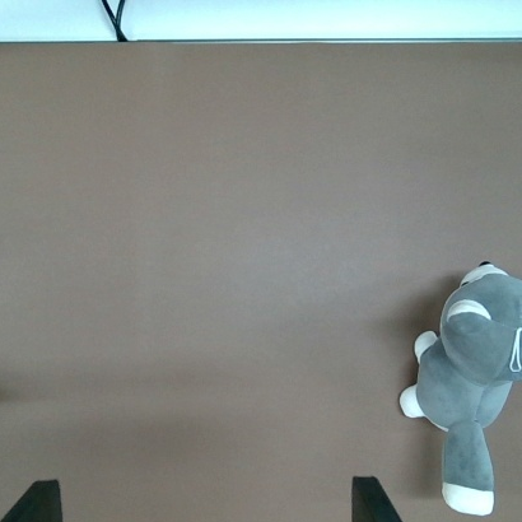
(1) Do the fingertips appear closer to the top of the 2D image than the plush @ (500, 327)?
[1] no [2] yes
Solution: [1] no
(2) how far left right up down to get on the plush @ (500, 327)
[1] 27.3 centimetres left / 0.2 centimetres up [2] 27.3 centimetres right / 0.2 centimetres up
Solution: [2] 27.3 centimetres right / 0.2 centimetres up
